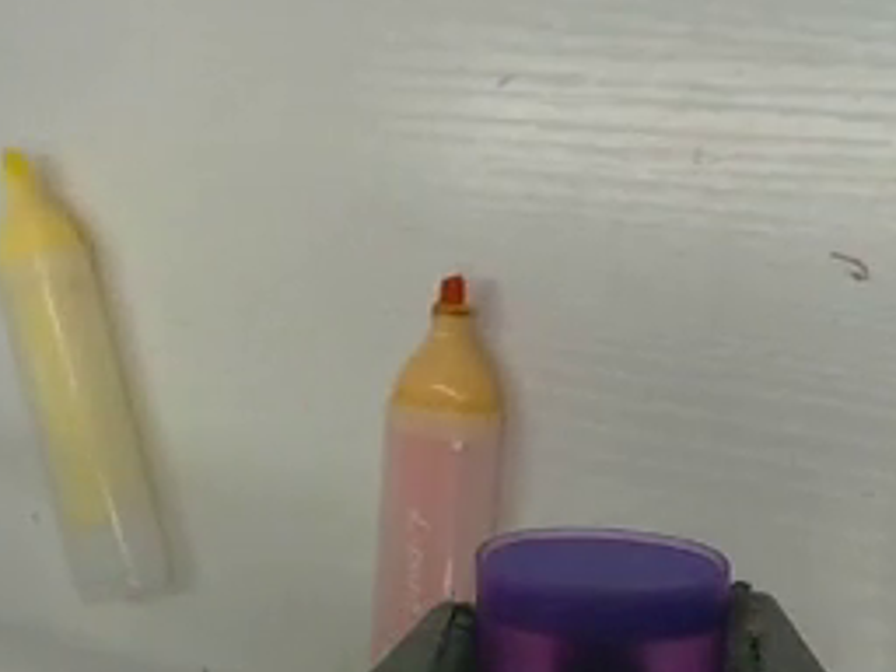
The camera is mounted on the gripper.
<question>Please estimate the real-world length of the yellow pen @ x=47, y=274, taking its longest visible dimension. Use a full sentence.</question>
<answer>The true length of the yellow pen @ x=47, y=274, not its pixel size, is 4.1 in.</answer>
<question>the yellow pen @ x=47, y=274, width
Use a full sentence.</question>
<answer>The physical width of the yellow pen @ x=47, y=274 comes out to 0.9 in.</answer>
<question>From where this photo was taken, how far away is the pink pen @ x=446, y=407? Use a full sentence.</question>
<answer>In this image, the depth of the pink pen @ x=446, y=407 is roughly 10.4 in.</answer>
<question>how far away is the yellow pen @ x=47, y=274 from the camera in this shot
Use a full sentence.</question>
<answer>The range from the camera to the yellow pen @ x=47, y=274 is 11.8 in.</answer>
